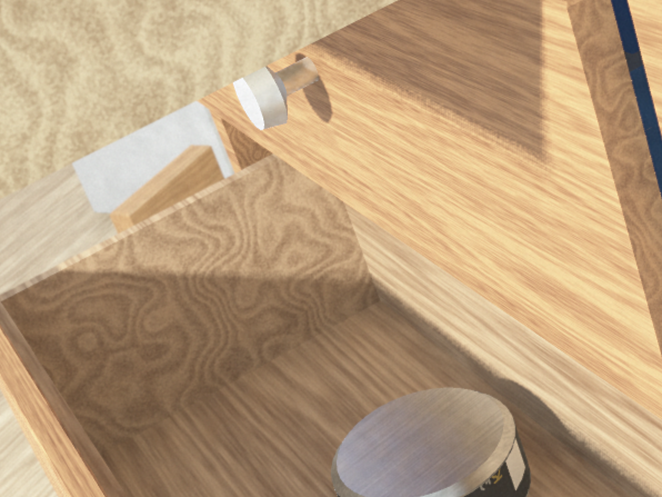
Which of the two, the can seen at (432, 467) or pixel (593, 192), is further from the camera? can seen at (432, 467)
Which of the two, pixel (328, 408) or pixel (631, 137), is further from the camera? pixel (328, 408)
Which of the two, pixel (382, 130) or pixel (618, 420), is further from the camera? pixel (618, 420)
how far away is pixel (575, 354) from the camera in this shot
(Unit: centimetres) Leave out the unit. 47.1
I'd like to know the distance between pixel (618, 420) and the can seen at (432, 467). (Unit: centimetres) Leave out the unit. 8.3
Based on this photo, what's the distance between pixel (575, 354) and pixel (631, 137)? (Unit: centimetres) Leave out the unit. 10.4
